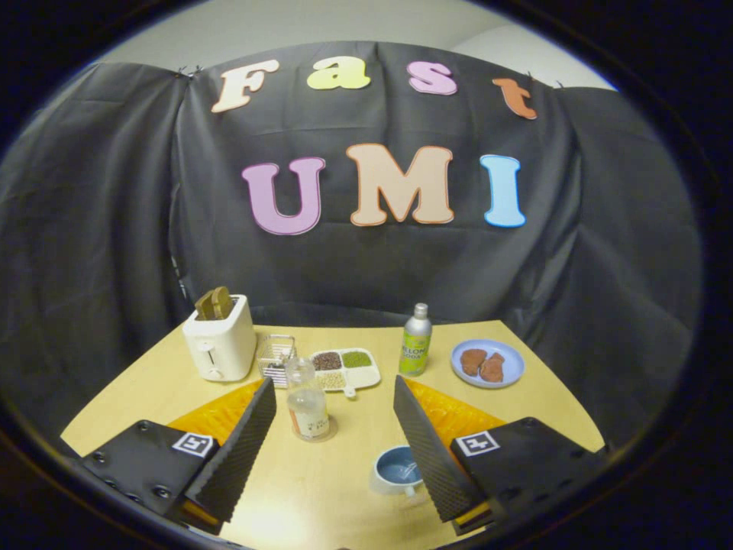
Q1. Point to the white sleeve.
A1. I can't see the white sleeve here.

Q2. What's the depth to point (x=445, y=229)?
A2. Point (x=445, y=229) sits about 0.838 m away.

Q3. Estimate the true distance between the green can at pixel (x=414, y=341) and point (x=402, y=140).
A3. 0.742 m

